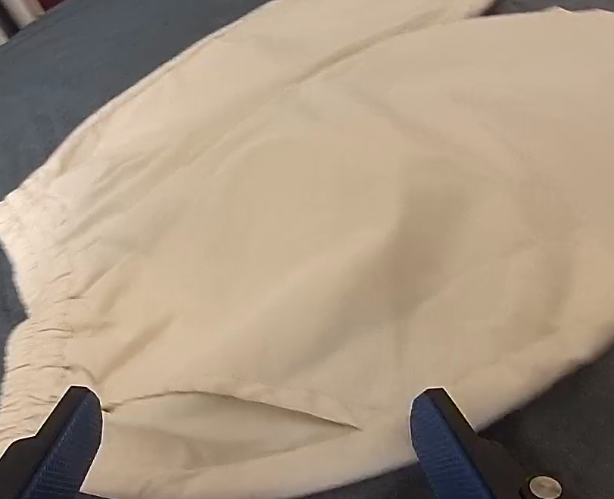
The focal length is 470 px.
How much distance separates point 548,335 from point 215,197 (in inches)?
5.73

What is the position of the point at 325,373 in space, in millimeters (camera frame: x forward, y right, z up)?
(137, 6, -37)

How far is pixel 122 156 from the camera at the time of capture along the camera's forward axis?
0.289 m

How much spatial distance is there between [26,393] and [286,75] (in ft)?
0.738

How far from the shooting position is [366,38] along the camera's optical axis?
27.8 cm

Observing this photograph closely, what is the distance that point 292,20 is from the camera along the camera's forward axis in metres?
0.391

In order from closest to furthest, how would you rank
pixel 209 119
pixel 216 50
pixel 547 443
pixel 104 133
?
pixel 547 443 → pixel 209 119 → pixel 104 133 → pixel 216 50

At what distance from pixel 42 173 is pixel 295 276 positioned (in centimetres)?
25.5

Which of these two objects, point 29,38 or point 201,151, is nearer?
point 201,151

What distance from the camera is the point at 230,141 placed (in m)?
0.221

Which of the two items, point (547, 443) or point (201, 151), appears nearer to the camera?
point (547, 443)

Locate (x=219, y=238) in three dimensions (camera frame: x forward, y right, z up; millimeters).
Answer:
(190, -36, 5)

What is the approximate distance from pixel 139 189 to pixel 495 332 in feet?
0.635

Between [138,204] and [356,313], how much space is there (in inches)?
5.52

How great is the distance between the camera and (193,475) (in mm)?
127

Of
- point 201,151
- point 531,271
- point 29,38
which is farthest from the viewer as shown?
point 29,38

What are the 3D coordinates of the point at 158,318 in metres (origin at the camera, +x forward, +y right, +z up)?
(0.182, -0.060, -0.028)

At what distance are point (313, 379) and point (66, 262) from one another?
168 mm

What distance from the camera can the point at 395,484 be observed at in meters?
0.121

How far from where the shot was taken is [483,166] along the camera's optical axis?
0.176 metres

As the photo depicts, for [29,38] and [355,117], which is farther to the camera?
[29,38]

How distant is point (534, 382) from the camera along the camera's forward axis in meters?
0.125

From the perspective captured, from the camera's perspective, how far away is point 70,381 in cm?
16.9
